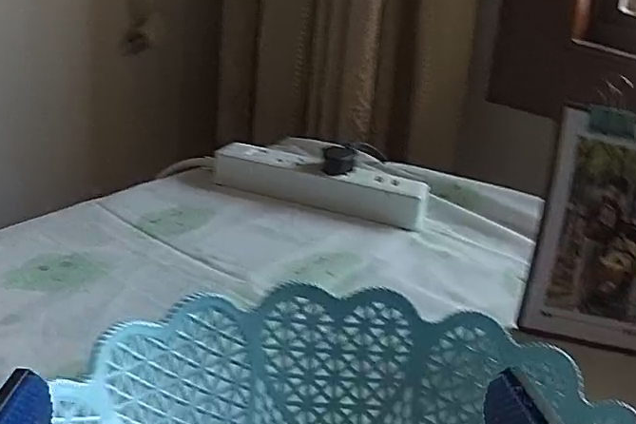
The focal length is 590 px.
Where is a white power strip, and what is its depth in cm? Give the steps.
Pixel: (376, 197)
Edge pixels: (215, 156), (425, 207)
Apparent size = √((425 - 215)² + (207 - 156)²) = 216 px
Real size ≈ 18.7 cm
Depth = focal length · real size / apparent size = 590 · 18.7 / 216 = 51.1 cm
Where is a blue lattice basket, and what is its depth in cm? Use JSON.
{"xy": [314, 419], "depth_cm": 23.8}
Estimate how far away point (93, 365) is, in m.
0.20
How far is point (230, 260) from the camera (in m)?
0.39
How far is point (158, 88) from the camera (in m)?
0.82
